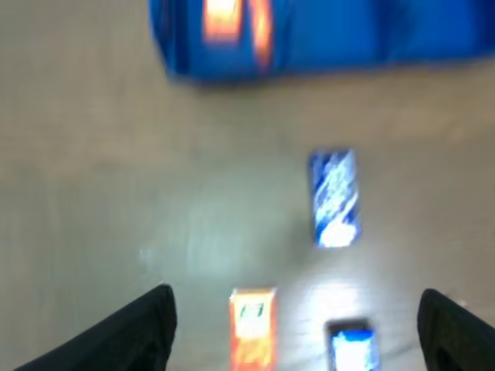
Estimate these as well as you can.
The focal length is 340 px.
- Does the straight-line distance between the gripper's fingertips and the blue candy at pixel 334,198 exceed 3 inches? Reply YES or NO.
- YES
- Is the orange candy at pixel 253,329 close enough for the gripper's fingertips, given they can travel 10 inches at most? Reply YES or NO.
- YES
